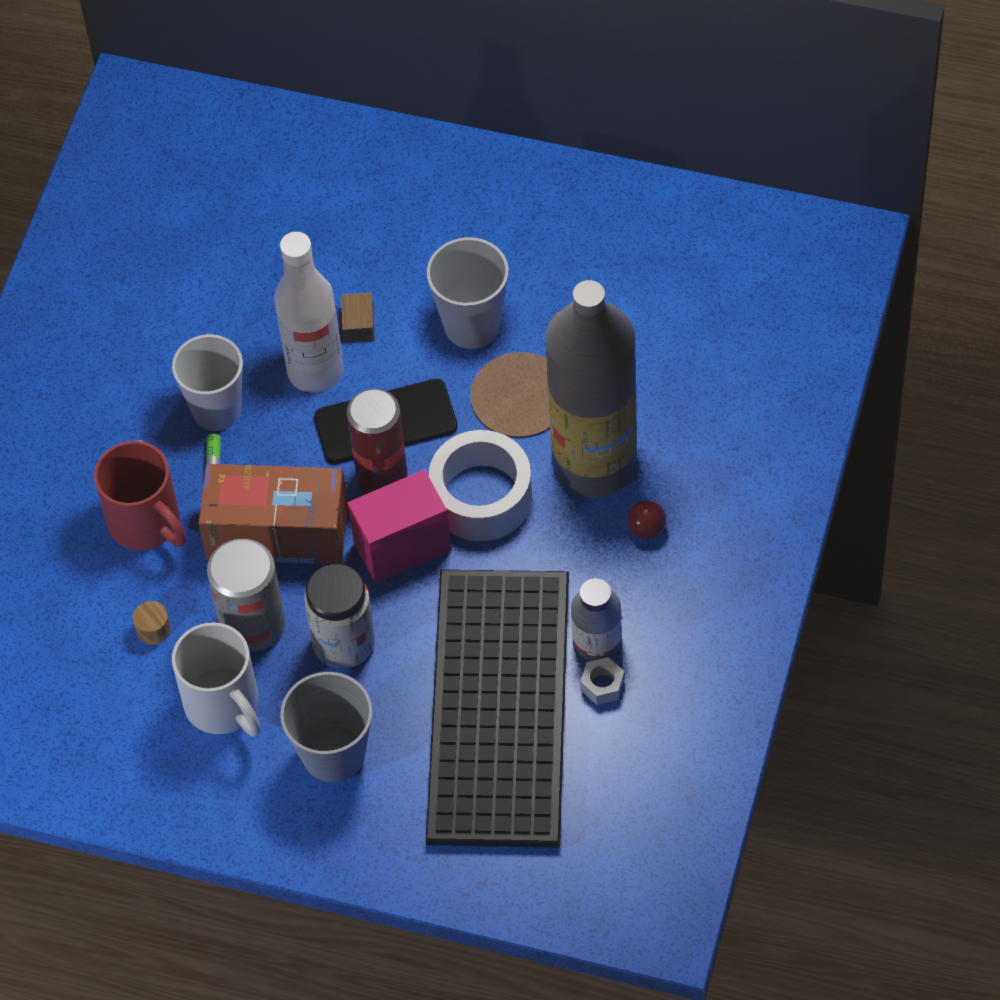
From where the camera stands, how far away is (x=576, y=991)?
14.064 feet

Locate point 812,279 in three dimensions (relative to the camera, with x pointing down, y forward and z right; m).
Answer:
(-0.234, 3.750, 0.331)

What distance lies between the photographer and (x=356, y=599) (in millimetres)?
3447

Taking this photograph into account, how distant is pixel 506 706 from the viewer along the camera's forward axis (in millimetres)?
3490

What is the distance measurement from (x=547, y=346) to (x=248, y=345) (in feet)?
1.409

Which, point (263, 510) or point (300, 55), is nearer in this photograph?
point (263, 510)

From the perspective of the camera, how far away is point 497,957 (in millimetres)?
4313

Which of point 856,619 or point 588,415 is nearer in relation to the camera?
point 588,415

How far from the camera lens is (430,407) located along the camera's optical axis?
3679 mm

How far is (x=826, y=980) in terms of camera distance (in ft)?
14.044

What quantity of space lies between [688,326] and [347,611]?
1.755ft

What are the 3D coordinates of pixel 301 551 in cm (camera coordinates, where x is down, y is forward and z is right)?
(5.2, 357.9, -20.1)

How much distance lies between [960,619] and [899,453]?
0.844 feet

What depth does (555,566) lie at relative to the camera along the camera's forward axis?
11.767 ft

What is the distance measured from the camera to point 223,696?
135.44 inches

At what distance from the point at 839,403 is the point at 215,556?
26.81 inches

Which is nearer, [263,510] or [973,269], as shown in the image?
[263,510]
